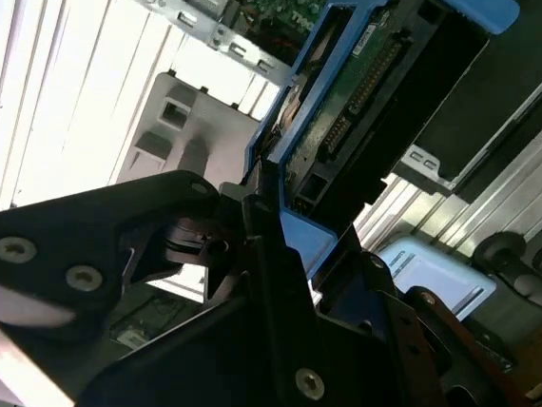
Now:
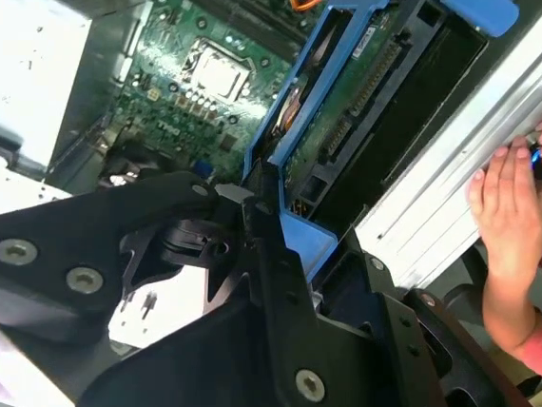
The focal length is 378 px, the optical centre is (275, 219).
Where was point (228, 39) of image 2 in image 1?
out of view
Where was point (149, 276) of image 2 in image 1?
on the gripper
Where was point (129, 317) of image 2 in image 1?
hidden
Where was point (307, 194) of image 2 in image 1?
moved
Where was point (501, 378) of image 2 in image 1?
on the gripper
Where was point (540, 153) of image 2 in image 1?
out of view
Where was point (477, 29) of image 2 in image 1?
moved
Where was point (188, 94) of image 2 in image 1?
out of view
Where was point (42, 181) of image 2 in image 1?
[218, 22]
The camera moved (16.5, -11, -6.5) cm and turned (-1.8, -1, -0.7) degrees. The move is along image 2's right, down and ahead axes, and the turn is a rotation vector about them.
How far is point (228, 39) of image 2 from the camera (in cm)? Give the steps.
Same point in image 1: out of view, so can't triangulate
Depth: about 39.1 cm
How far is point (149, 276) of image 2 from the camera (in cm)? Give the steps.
Same point in image 1: it moves with the camera, so can't triangulate
Depth: about 10.2 cm
